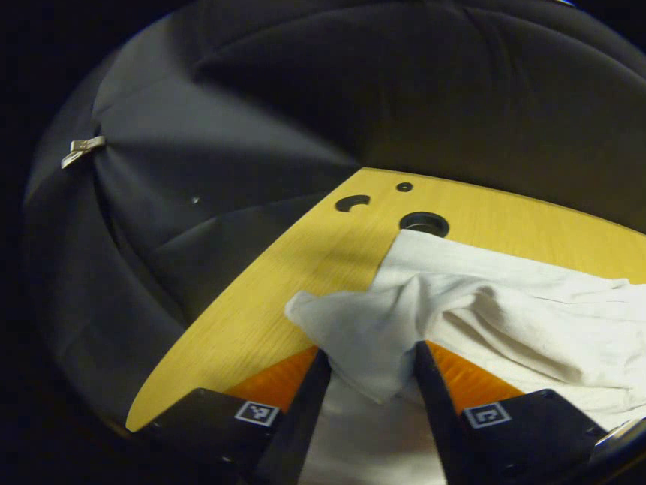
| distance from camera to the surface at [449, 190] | 26.6 cm. |
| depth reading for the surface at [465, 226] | 21.1 cm. |
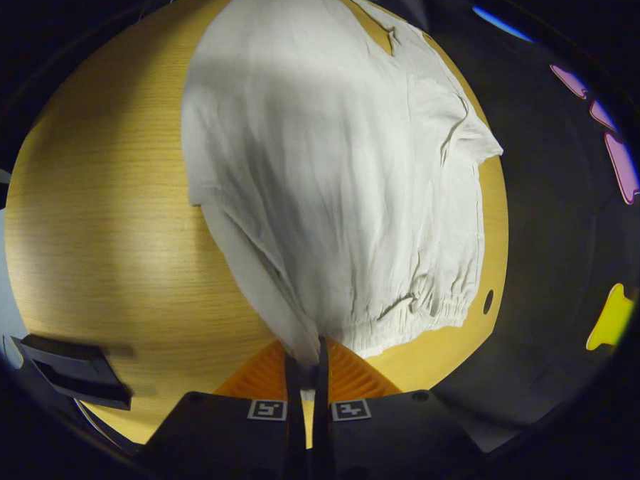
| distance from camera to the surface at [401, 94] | 17.1 cm. |
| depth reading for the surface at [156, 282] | 9.8 cm. |
